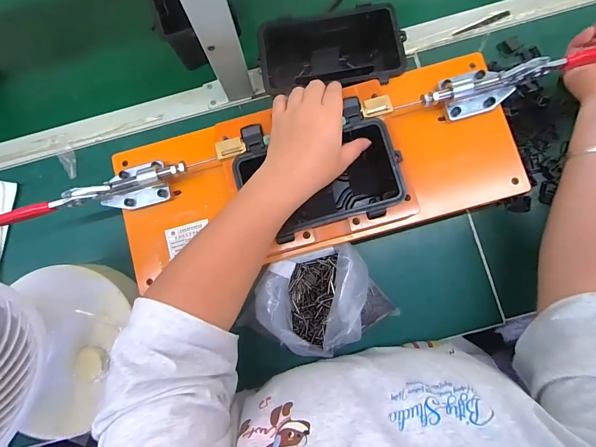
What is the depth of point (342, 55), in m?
0.39
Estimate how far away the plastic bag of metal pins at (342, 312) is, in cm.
42.3
